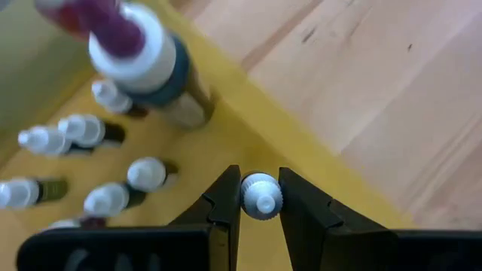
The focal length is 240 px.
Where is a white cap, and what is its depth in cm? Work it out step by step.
Position in the image: (261, 196)
Edge pixels: (262, 173), (262, 219)
Span in pixels = 219 − 173 = 46 px
True span ≈ 1.8 cm
Distance = focal length × true span ÷ span in pixels = 240 × 1.8 ÷ 46 = 9.4 cm
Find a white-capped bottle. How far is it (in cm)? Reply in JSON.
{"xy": [151, 172], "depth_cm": 13.4}
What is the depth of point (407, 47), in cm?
17.4
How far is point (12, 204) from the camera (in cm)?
14.1
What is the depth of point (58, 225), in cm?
14.2
